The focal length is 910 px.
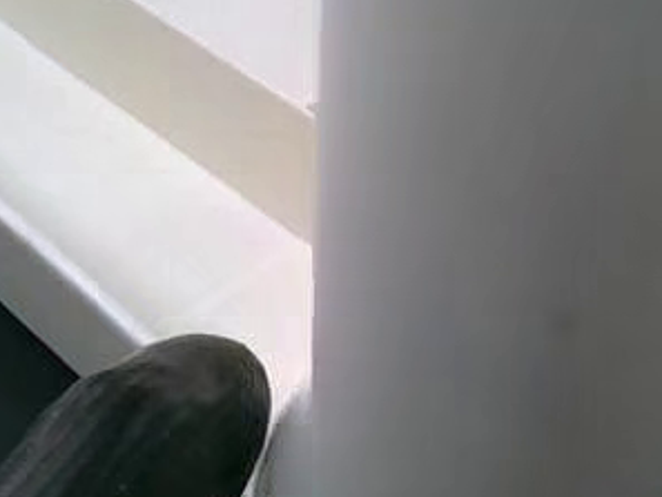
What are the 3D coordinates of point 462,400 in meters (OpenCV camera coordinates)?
(0.010, 0.011, 0.065)

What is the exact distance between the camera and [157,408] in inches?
3.05

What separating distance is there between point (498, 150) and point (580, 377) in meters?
0.02

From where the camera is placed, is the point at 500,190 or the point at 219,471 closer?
the point at 500,190

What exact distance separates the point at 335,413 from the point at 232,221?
0.338 feet

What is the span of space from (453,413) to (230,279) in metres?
0.10

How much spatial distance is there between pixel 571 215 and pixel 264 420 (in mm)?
48

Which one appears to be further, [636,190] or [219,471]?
[219,471]

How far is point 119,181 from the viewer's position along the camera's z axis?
18.4 centimetres

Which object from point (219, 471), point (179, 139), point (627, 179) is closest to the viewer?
point (627, 179)

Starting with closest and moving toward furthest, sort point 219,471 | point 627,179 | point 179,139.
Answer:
1. point 627,179
2. point 219,471
3. point 179,139

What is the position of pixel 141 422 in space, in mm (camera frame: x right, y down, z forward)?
(-15, 14, 75)

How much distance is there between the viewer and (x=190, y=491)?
7.5 centimetres

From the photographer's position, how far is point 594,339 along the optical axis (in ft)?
0.20

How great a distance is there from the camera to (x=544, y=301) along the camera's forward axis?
59 mm

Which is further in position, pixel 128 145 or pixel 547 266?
pixel 128 145

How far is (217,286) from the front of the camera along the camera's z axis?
16.3cm

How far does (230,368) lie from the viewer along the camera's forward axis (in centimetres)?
9.1

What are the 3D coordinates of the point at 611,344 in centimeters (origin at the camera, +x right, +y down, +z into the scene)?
(1.9, 0.7, 6.0)

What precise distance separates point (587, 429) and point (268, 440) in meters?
0.04

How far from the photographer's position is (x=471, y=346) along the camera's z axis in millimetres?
63

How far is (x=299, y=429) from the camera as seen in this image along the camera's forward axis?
0.286 feet
